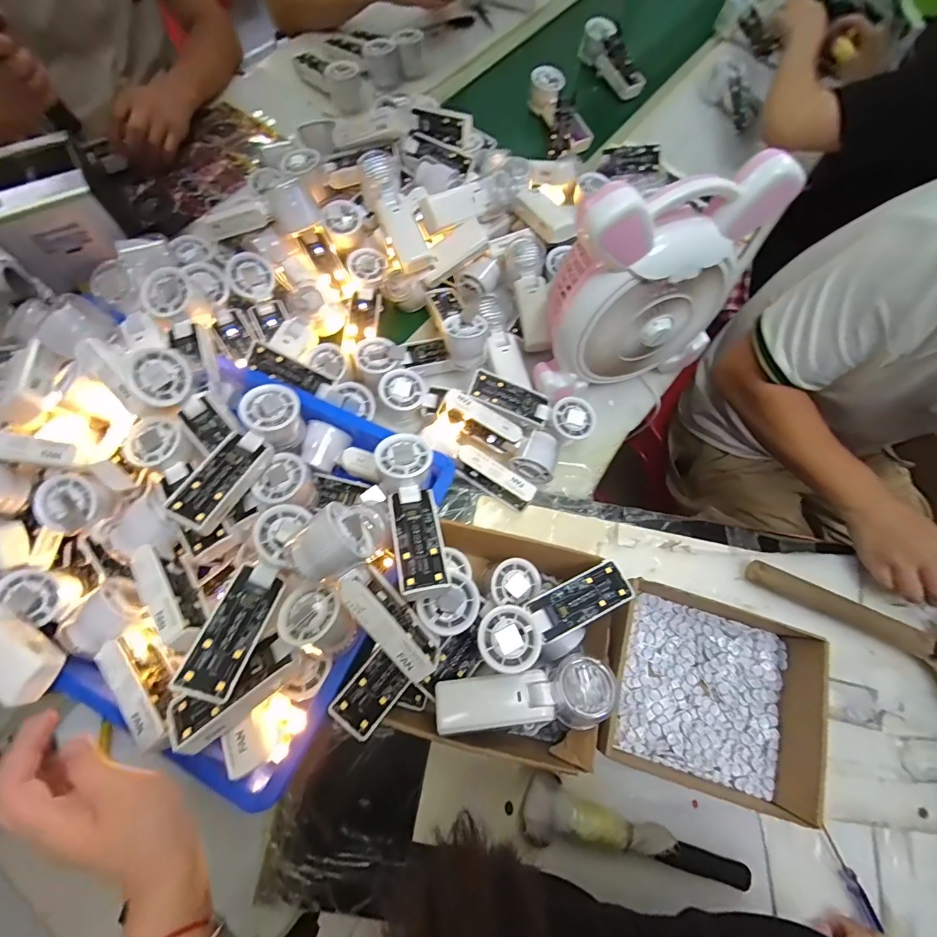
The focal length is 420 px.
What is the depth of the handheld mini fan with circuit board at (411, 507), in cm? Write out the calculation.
Opposite edges: (398, 434), (429, 596)
True size ≈ 15.9 cm
Size in the image = √((429 − 398)² + (596 − 434)²) = 165 px
Depth = focal length × true size ÷ size in the image = 420 × 15.9 ÷ 165 = 40.5 cm
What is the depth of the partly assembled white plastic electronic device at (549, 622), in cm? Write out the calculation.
Opposite edges: (484, 660), (622, 576)
True size ≈ 15.8 cm
Size in the image = √((622 − 484)² + (660 − 576)²) = 162 px
Depth = focal length × true size ÷ size in the image = 420 × 15.8 ÷ 162 = 41.0 cm
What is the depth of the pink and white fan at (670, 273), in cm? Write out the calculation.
Opposite edges: (540, 389), (801, 166)
True size ≈ 39.8 cm
Size in the image = √((801 − 540)² + (389 − 166)²) = 343 px
Depth = focal length × true size ÷ size in the image = 420 × 39.8 ÷ 343 = 48.7 cm
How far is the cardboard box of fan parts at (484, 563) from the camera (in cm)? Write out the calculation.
Opposite edges: (541, 542), (485, 755)
True size ≈ 21.6 cm
Size in the image = √((541 − 485)² + (755 − 542)²) = 220 px
Depth = focal length × true size ÷ size in the image = 420 × 21.6 ÷ 220 = 41.2 cm
